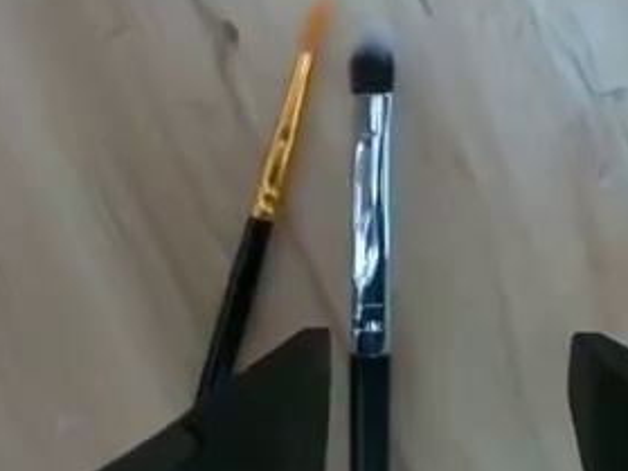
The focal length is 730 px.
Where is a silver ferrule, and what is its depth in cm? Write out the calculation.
Pixel: (374, 104)
Edges: (371, 95), (371, 354)
Apparent span = 354 - 95 = 259 px
Real span ≈ 4.2 cm
Depth = focal length · real span / apparent span = 730 · 4.2 / 259 = 11.8 cm
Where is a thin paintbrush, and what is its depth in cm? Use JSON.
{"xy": [230, 325], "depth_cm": 12.0}
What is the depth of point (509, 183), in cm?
11.7
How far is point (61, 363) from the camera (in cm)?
12.4
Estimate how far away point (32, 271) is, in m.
0.122
